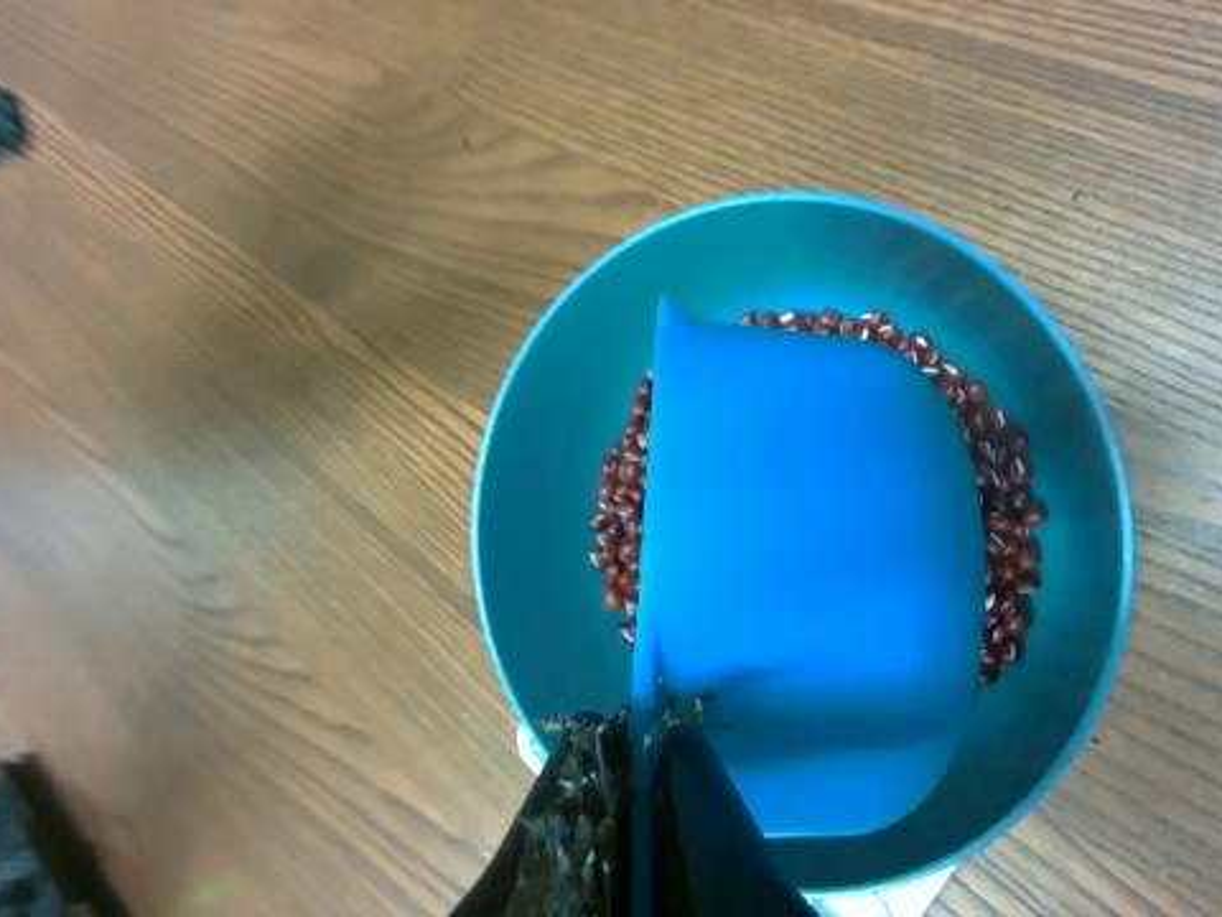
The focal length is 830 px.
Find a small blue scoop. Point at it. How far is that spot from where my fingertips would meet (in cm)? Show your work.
Where the fingertips would meet: pixel (653, 757), depth ≈ 9.5 cm
Small blue scoop: pixel (810, 561), depth ≈ 10.0 cm
Forward = object depth - fingertip depth = 10.0 - 9.5 = 0.5 cm
Right of the fingertips ≈ 1.9 cm
Down from the fingertips ≈ -2.2 cm
Total distance = √(forward² + right² + down²) = √(0.5² + 1.9² + (-2.2)²) = 2.9 cm
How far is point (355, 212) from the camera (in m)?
0.420
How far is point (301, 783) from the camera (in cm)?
41.4
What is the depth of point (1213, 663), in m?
0.236
